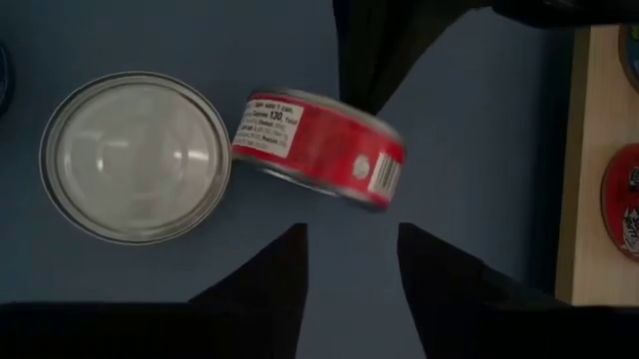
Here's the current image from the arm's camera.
The span of the red-sided can seen at <322, 145> from edge to edge is 32 mm.
Of the red-sided can seen at <322, 145> and the plain silver-topped can seen at <136, 148>, the one farther from the camera is the plain silver-topped can.
At full length, the red-sided can seen at <322, 145> measures close to 64 mm.
As the crow flies, the red-sided can seen at <322, 145> to the barcode label seen at <384, 178> is 27 mm.
